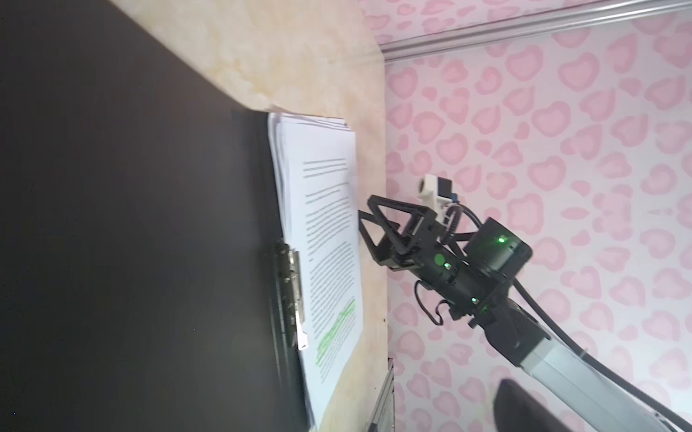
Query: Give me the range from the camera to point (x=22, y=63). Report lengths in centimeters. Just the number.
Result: 11.2
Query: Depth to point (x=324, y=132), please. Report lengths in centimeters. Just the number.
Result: 36.8
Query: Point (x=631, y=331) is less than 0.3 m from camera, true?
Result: no
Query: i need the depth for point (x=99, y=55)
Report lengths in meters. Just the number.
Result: 0.137
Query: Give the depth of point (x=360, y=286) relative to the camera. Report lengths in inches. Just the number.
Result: 20.4
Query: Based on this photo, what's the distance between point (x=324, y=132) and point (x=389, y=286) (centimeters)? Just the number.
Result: 53.6
